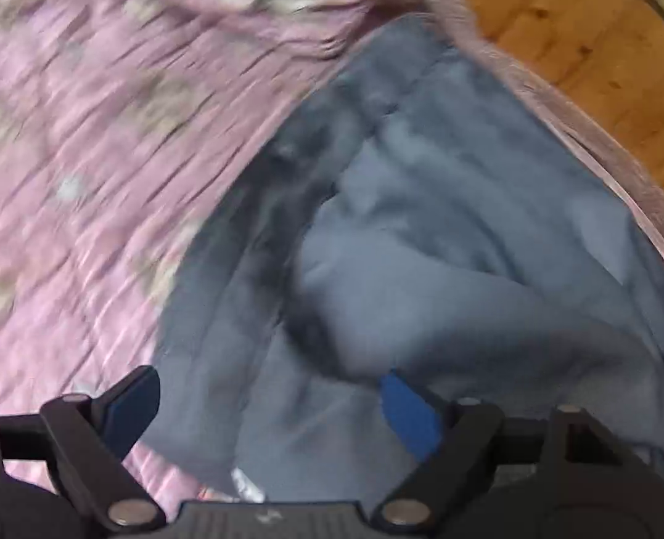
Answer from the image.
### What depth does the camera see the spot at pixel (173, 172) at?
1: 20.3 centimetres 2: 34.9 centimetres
1: 20.3 centimetres

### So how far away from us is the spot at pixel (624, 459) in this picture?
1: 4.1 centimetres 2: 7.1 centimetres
2: 7.1 centimetres

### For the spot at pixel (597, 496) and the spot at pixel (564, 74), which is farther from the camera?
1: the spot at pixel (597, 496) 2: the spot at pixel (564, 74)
2: the spot at pixel (564, 74)

